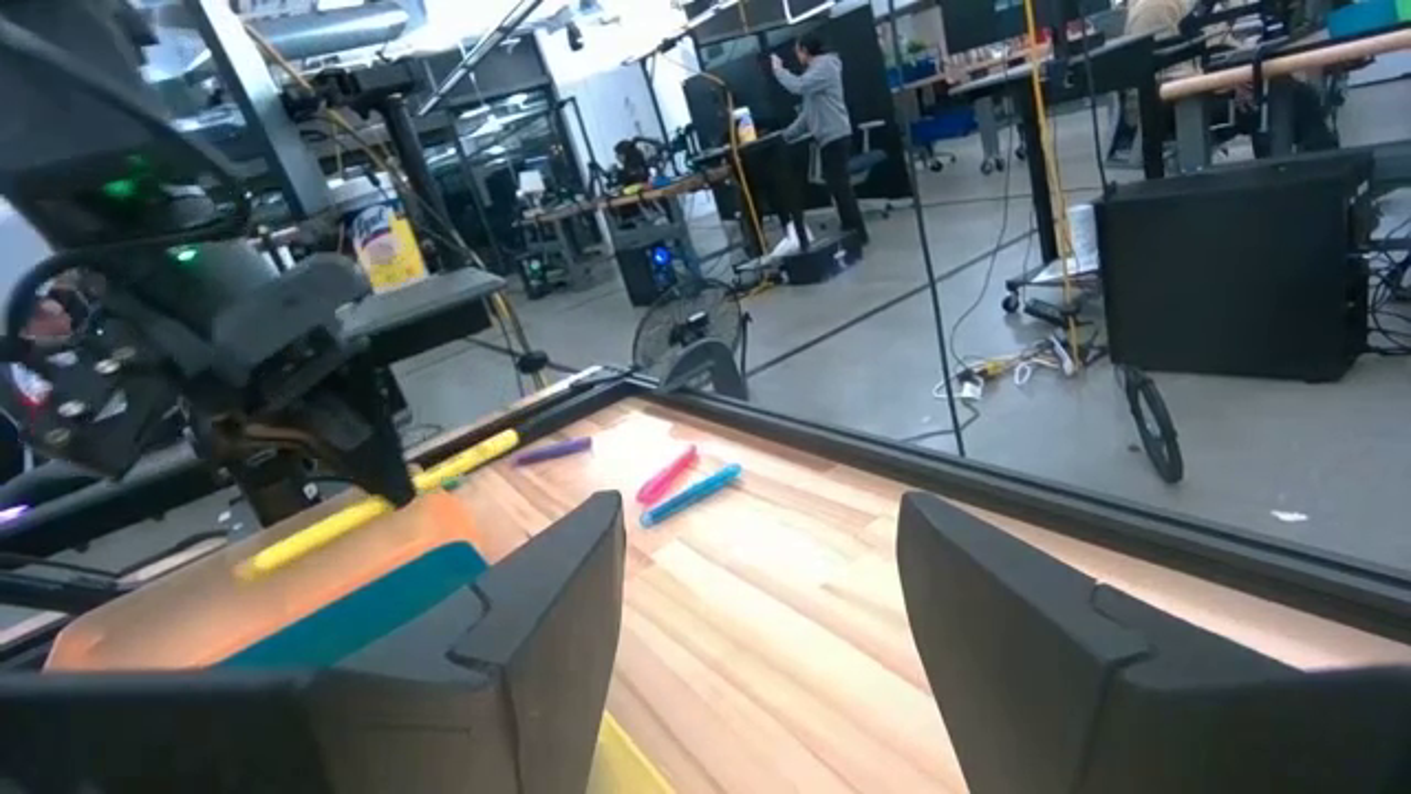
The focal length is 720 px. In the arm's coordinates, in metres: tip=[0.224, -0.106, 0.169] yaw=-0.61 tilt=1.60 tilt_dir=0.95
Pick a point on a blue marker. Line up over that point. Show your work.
Blue marker: at (728, 475)
Going straight down, the gripper lands: below the picture
Error right in the picture ≈ -0.037 m
Error up in the picture ≈ 0.405 m
Picture right, in the arm's axes = (cos(yaw), sin(yaw)) = (cos(-0.61), sin(-0.61)) = (0.820, -0.573)
Picture up, in the arm's axes = (-sin(yaw), cos(yaw)) = (0.573, 0.820)
Move = error right × picture right + error up × picture up = -0.037 × (0.820, -0.573) + 0.405 × (0.573, 0.820) = (0.202, 0.353) m
Target = tip + move = (0.224, -0.106) + (0.202, 0.353) = (0.426, 0.247) m
Length of the move = √(0.202² + 0.353²) = 0.407 m
Lined up before the move (within 0.02 m)? 0.407 ≥ 0.02, so no
